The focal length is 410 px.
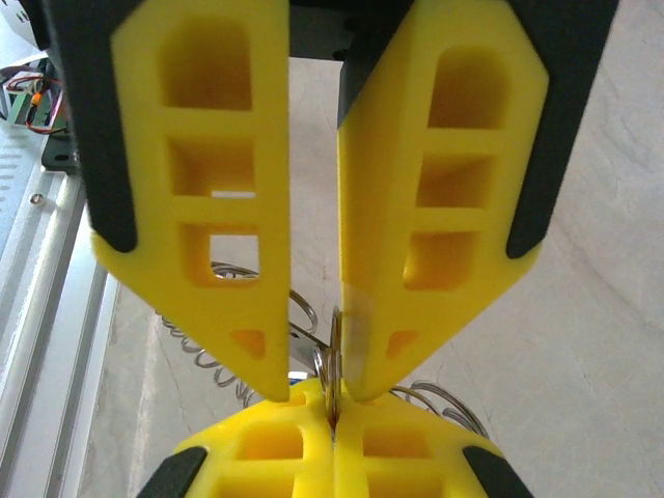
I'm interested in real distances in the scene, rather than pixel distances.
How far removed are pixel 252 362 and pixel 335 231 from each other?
269 millimetres

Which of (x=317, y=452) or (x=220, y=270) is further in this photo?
(x=220, y=270)

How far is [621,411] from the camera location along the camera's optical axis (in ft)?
0.904

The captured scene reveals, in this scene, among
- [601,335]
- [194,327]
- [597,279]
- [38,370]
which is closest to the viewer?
[194,327]

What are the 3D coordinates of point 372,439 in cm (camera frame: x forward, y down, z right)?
(7.1, 3.3, 0.8)

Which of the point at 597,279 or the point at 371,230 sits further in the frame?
the point at 597,279

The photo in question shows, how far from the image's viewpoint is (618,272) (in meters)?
0.327

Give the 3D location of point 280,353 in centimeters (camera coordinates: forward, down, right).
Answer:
(6.3, 1.6, -0.7)

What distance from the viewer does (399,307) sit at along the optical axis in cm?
6.3

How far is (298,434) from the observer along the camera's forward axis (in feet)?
0.231

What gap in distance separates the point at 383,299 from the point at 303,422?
28 mm

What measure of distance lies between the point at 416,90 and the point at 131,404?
0.905 ft

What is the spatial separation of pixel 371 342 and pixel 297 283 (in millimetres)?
243

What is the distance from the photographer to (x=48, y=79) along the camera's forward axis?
37.7cm

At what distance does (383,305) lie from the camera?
6.3cm

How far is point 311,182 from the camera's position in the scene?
0.351 metres

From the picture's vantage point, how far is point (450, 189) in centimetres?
6.4

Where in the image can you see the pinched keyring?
(334, 357)
